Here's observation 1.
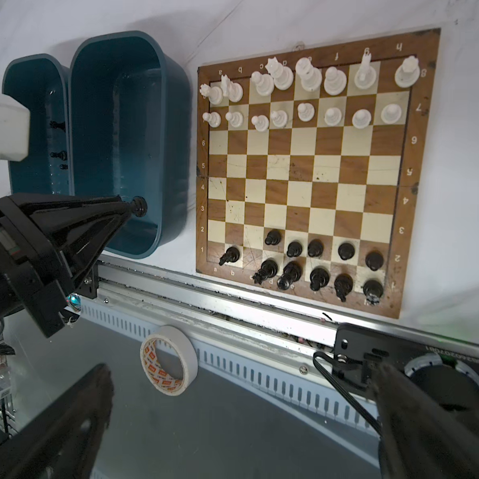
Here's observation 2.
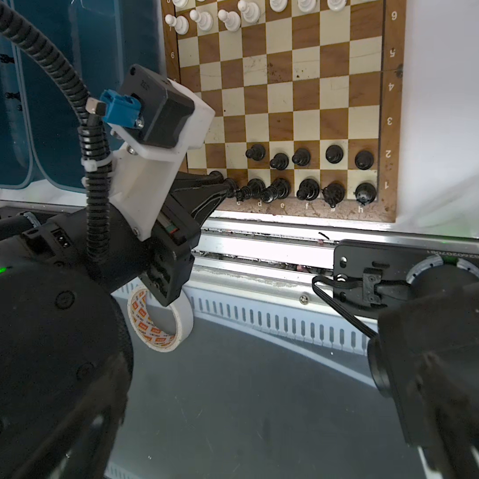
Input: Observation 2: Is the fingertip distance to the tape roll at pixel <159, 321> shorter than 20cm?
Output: No
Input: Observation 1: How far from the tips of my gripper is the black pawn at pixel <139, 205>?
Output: It measures 20.6cm.
